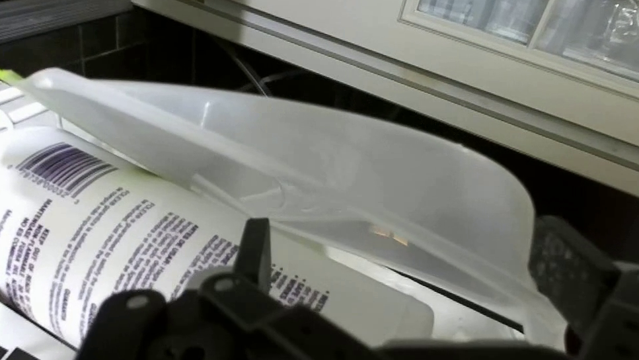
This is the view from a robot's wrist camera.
the point at (298,247) camera depth - 18.7 cm.
farther from camera (the point at (583,44) vs the point at (521,143)) - The point at (521,143).
the point at (383,32) depth estimate - 134.8 cm.
nearer of the point at (559,240) and the point at (629,45) - The point at (559,240).
the point at (394,326) depth value - 17.3 cm.
